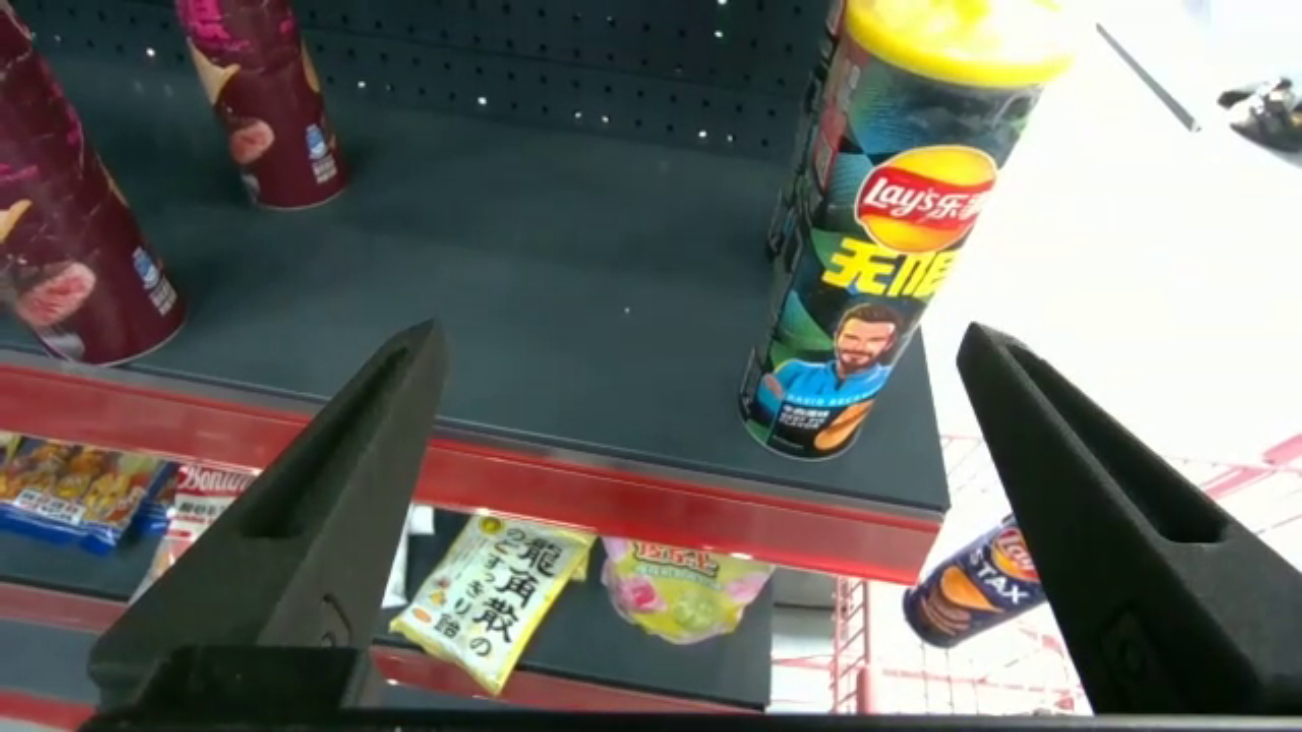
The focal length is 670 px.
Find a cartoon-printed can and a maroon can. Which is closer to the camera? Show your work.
Cartoon-printed can: pixel (251, 57), depth: about 35.9 cm
Maroon can: pixel (88, 291), depth: about 31.7 cm
Comparison: 31.7 < 35.9
Closer: maroon can
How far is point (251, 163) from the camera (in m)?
0.406
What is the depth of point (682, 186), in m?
0.486
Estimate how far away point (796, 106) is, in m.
0.483
